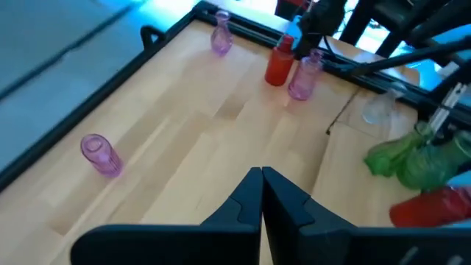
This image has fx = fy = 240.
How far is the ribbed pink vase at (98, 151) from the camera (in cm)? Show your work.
Actual size ≈ 9.1 cm
Edge pixels: (85, 136), (119, 174)
Size in pixels = √((119 − 85)² + (174 − 136)²) = 51 px
Depth = focal length × actual size ÷ size in pixels = 240 × 9.1 ÷ 51 = 42.8 cm
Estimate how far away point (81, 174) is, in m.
0.453
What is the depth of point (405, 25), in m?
0.259
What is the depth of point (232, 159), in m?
0.509
